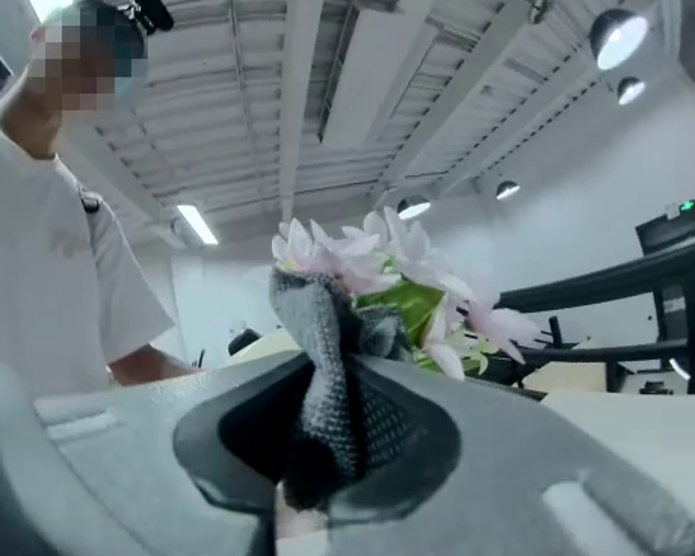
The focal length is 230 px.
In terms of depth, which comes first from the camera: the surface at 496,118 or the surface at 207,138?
surface at 207,138
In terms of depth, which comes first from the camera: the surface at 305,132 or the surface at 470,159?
surface at 305,132
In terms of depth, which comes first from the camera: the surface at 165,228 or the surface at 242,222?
surface at 165,228
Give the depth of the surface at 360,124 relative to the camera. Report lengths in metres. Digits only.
1.92
